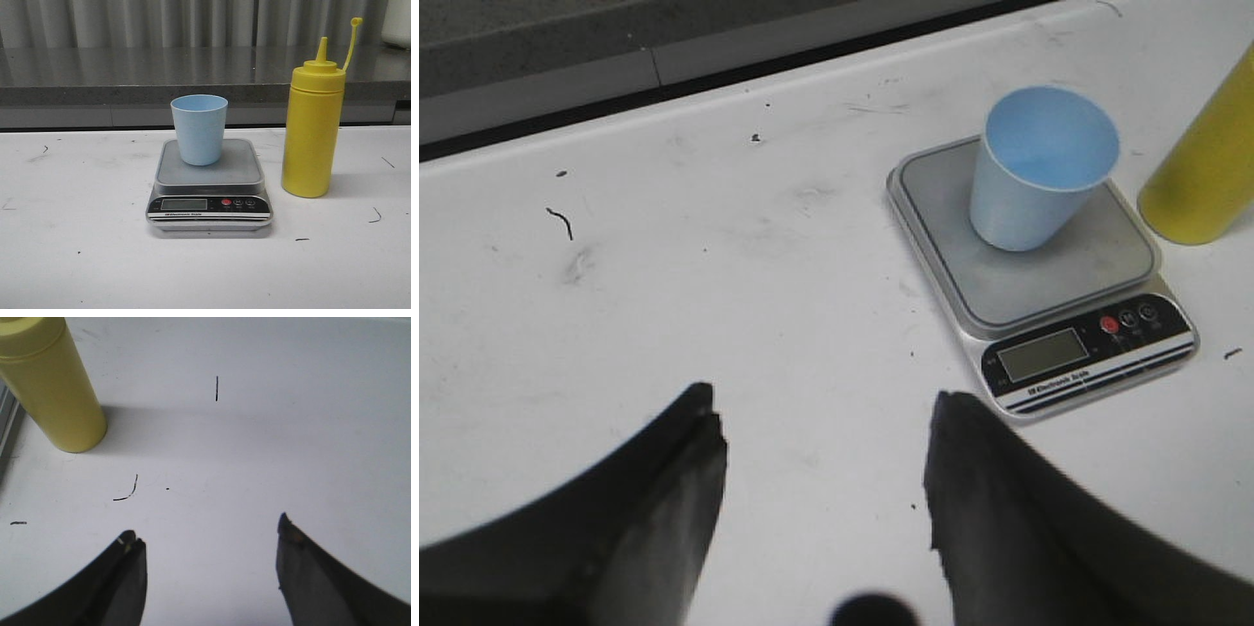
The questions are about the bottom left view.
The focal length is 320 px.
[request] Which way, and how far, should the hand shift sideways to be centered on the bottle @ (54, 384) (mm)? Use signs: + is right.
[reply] -122
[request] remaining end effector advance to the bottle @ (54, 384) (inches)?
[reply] 6.2
